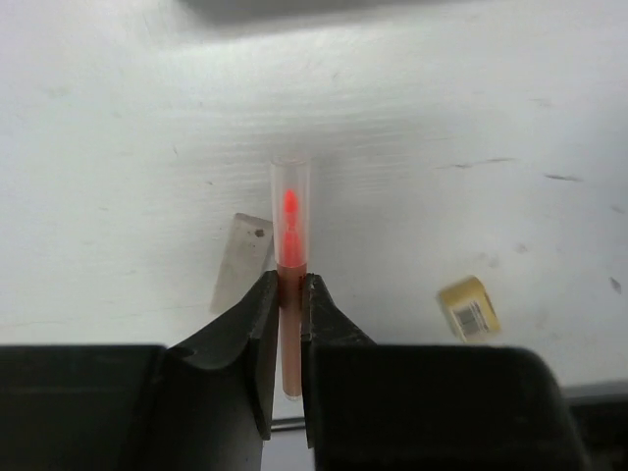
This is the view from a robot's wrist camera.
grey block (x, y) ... 240,263
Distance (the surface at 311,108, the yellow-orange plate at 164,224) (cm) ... Not found
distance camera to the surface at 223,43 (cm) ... 16
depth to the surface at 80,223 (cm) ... 19
